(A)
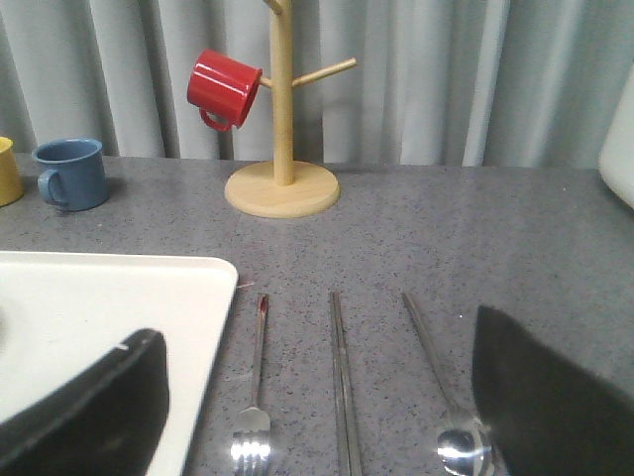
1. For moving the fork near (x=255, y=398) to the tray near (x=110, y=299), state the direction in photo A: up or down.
up
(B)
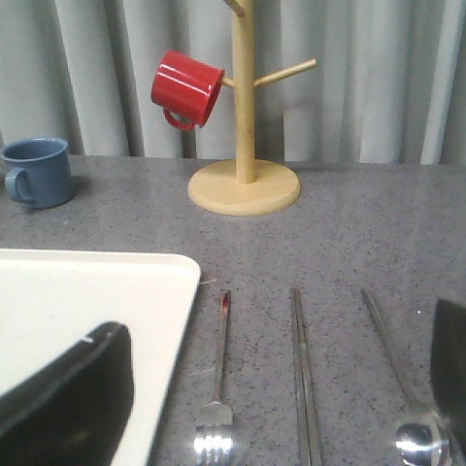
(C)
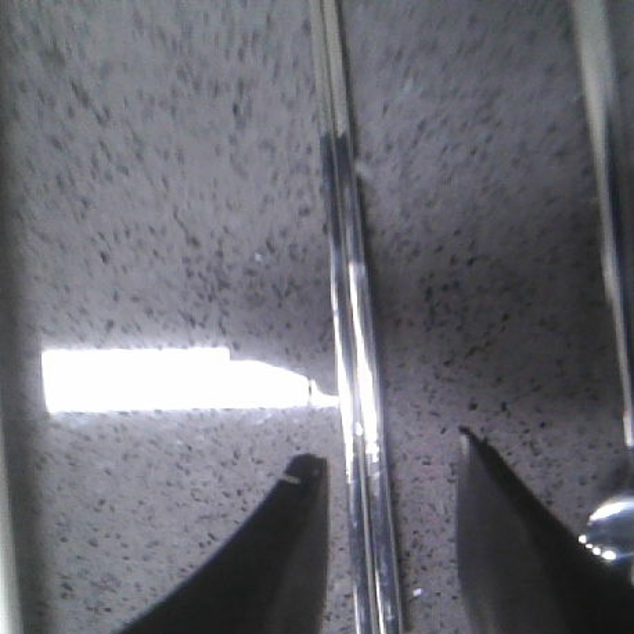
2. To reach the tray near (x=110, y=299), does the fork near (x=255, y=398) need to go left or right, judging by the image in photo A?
left
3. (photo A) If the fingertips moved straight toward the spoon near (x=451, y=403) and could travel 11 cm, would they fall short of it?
Yes
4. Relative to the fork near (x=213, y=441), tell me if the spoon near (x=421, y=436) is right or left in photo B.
right
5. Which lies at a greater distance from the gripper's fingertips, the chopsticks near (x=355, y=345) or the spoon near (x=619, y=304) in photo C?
spoon
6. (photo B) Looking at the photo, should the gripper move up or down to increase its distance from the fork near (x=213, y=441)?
up
